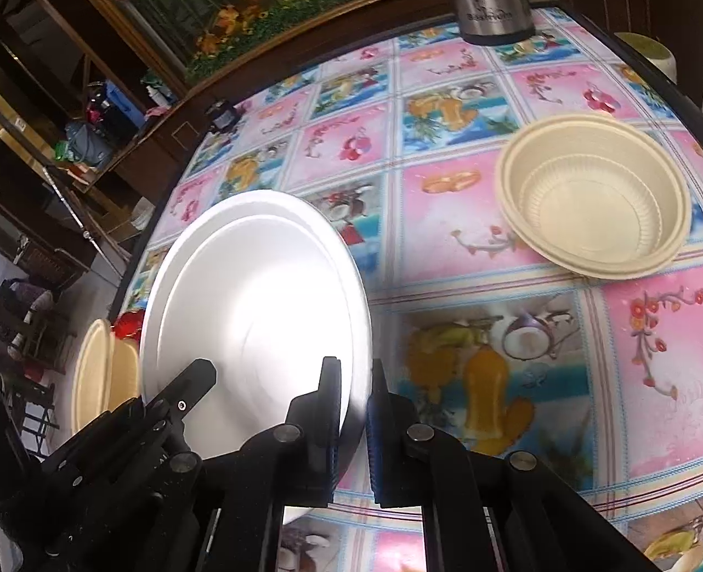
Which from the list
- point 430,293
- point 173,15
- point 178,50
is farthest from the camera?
point 178,50

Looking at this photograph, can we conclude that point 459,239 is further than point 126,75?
No

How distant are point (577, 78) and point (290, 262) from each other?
15.49 inches

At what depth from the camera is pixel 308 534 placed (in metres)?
0.178

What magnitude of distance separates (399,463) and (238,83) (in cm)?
155.7

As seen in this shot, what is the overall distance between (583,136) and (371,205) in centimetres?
20.2

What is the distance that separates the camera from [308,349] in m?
0.170

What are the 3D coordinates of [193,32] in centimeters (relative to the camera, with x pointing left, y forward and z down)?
(70.1, 106.1, -112.1)

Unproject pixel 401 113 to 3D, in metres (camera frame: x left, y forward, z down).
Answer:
(-0.060, 0.368, -0.207)

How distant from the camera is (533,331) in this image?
0.191 meters

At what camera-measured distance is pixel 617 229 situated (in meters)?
0.191

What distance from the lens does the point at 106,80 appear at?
1.171 m

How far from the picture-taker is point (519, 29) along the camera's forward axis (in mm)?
339

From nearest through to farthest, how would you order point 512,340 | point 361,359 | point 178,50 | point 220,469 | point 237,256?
point 220,469 < point 361,359 < point 237,256 < point 512,340 < point 178,50

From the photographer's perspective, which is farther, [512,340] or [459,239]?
[459,239]

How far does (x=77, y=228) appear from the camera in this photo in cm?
294.0

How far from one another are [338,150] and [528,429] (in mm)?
349

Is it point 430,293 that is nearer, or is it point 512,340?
point 512,340

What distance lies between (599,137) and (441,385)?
8.88 inches

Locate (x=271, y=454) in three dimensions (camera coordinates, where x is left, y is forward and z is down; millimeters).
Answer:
(18, 69, 39)

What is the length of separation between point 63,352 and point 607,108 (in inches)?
151.45

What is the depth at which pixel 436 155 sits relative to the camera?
0.305 metres

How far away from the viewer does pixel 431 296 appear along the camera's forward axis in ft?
0.780
